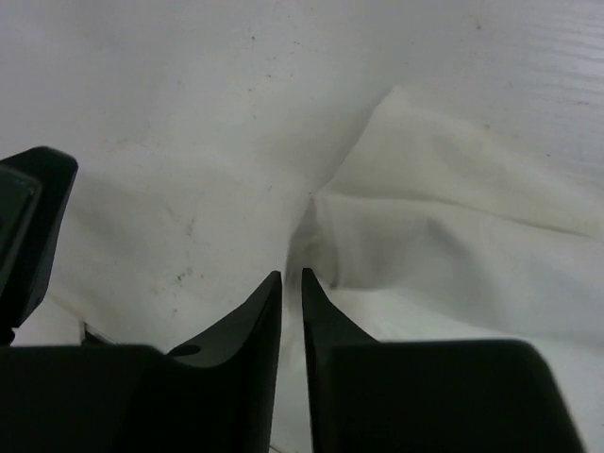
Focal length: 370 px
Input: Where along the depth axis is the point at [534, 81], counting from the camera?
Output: About 0.161 m.
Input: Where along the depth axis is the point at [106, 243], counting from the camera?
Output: About 0.349 m.
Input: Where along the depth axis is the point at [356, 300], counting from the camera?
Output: About 0.233 m.
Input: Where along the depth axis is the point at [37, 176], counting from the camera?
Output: About 0.128 m.
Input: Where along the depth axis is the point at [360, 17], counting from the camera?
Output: About 0.189 m.
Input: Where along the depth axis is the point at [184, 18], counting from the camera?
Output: About 0.242 m.
